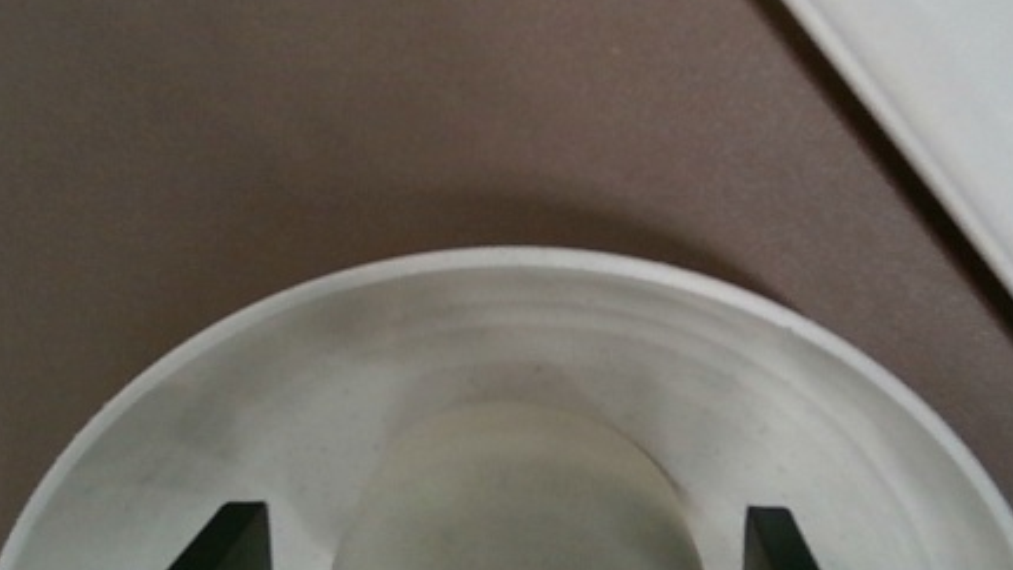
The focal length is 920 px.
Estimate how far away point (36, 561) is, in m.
0.155
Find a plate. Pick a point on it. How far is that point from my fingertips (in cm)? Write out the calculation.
Where the fingertips would meet: pixel (506, 569), depth ≈ 16.4 cm
Plate: pixel (281, 408), depth ≈ 16.8 cm
Forward = object depth - fingertip depth = 16.8 - 16.4 = 0.4 cm
Right of the fingertips ≈ -4.2 cm
Down from the fingertips ≈ -2.8 cm
Total distance = √(forward² + right² + down²) = √(0.4² + (-4.2)² + (-2.8)²) = 5.1 cm
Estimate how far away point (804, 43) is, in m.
0.165
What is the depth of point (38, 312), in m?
0.173
